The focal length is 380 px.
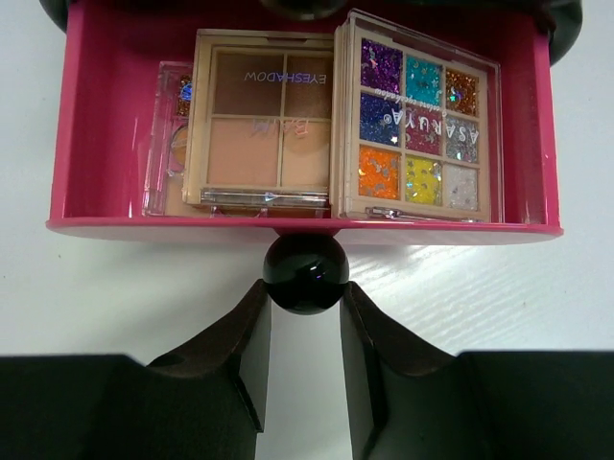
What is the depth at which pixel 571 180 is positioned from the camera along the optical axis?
0.773 ft

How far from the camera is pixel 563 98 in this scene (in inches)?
9.55

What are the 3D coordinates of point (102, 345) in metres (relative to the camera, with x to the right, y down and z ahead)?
(-0.125, 0.066, 0.221)

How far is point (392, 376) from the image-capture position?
6.7 cm

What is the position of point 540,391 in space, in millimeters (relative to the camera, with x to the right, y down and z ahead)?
(19, 13, 32)

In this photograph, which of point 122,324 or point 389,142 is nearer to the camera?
point 389,142

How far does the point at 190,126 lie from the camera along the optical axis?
0.14 metres

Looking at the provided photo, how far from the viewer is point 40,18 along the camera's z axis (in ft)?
0.81

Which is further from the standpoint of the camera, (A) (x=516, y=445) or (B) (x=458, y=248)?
(B) (x=458, y=248)

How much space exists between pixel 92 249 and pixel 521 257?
0.861ft

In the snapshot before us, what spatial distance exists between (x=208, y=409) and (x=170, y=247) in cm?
18.4

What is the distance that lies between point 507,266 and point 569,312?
46 millimetres

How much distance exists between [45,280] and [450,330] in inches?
9.66

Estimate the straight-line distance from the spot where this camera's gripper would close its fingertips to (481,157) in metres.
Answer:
0.09

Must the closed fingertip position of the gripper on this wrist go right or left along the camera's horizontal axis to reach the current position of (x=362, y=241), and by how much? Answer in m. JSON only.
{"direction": "right", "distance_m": 0.023}

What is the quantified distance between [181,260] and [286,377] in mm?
93

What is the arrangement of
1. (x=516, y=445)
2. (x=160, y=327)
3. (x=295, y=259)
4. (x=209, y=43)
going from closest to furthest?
1. (x=516, y=445)
2. (x=295, y=259)
3. (x=209, y=43)
4. (x=160, y=327)

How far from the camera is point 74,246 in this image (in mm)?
229

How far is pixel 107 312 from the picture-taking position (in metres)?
0.22

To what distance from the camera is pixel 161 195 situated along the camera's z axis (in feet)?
0.51

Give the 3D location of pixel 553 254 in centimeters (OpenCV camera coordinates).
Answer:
(14.7, 1.2, 23.0)

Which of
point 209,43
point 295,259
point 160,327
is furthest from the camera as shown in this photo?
point 160,327

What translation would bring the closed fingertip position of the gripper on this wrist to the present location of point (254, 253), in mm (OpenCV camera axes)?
(-33, -10, 79)

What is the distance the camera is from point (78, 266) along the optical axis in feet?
0.74

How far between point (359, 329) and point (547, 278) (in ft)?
0.59

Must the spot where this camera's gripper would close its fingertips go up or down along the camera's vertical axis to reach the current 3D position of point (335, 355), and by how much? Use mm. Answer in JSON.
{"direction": "down", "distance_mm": 49}
